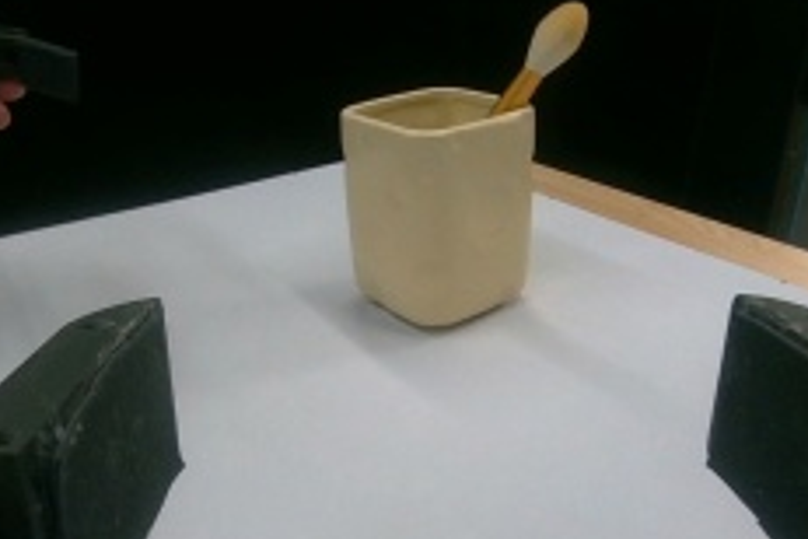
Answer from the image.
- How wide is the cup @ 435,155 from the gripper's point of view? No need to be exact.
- 10 cm
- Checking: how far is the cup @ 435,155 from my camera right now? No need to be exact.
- 36 cm
